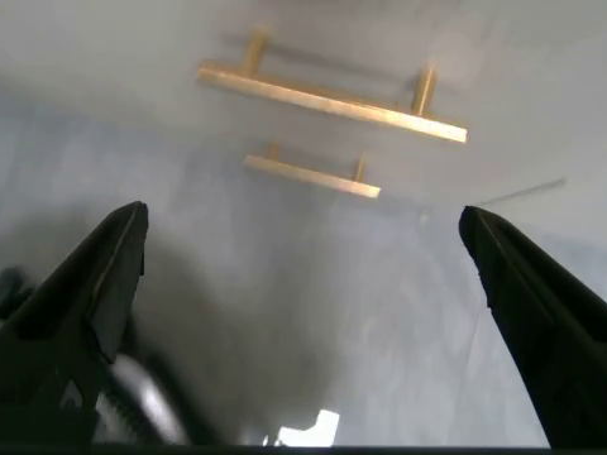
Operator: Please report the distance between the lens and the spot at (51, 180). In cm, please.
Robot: approx. 64.3 centimeters
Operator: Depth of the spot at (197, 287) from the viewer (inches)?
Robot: approx. 25.8 inches
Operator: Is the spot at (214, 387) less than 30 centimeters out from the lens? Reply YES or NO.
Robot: NO
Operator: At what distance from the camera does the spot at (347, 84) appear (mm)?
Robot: approx. 254 millimeters
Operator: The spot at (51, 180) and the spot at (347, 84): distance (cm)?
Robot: approx. 58.4 centimeters
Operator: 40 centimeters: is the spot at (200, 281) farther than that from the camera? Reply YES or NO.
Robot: YES
